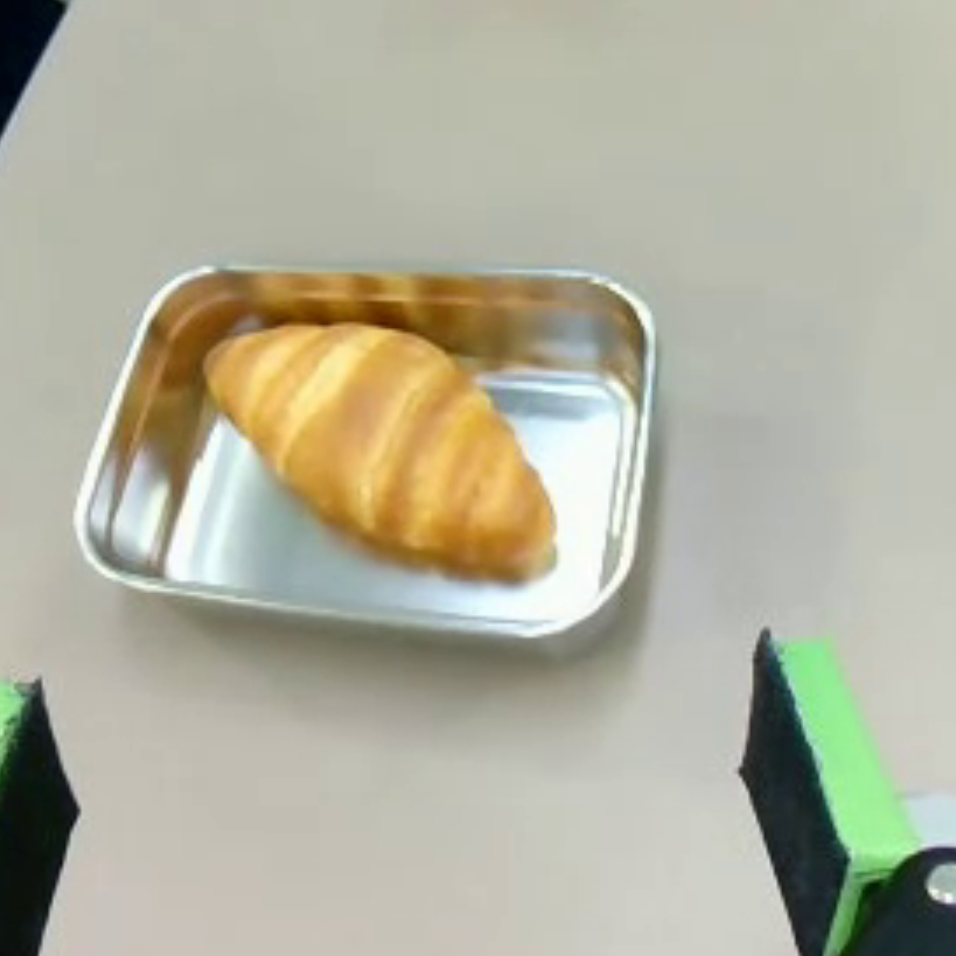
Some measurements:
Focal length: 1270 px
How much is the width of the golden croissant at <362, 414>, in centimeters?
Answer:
Width-wise, the golden croissant at <362, 414> comes in at 6.8 cm.
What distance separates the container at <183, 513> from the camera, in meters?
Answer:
The distance between the lens and the container at <183, 513> is 0.466 m.
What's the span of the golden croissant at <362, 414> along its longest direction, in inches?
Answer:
Taking its longest dimension, the golden croissant at <362, 414> measures about 4.9 in.
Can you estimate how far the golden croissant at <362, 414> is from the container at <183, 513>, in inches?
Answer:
As the crow flies, the container at <183, 513> to the golden croissant at <362, 414> is 3.5 in.
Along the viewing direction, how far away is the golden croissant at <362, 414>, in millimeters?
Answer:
The estimated depth of the golden croissant at <362, 414> from the camera is 422 mm.
